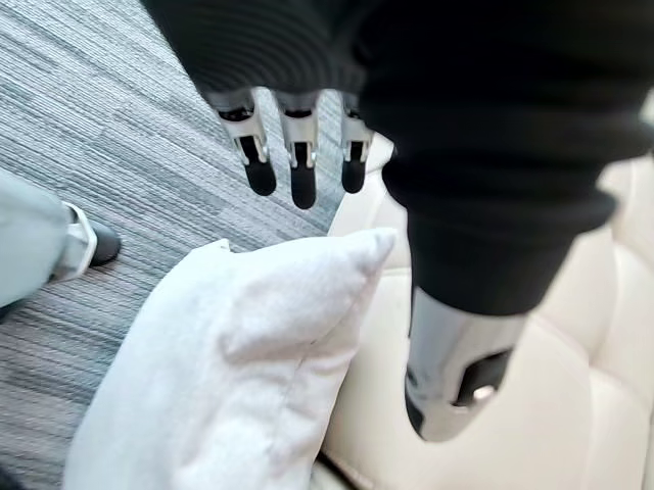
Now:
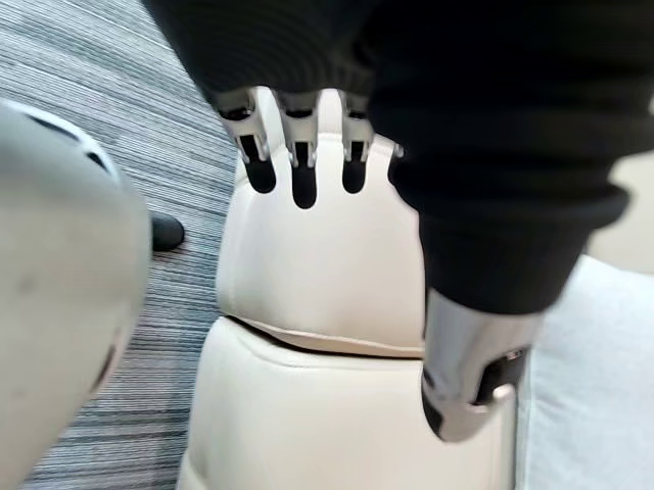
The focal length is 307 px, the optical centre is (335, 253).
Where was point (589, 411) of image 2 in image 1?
out of view
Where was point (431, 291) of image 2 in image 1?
on the gripper
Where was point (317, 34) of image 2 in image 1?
on the gripper
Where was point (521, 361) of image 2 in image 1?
on the gripper
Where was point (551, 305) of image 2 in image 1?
on the gripper
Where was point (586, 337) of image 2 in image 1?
out of view
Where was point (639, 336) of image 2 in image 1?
out of view
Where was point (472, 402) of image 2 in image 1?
on the gripper
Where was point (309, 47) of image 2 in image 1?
on the gripper
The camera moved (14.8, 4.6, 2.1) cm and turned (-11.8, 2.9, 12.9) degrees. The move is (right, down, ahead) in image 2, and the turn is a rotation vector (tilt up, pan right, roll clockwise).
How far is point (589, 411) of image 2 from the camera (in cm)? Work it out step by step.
In image 1: out of view, so can't triangulate
Depth ≈ 33.8 cm
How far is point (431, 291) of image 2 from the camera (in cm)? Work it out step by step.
In image 1: it moves with the camera, so can't triangulate
Depth ≈ 7.2 cm
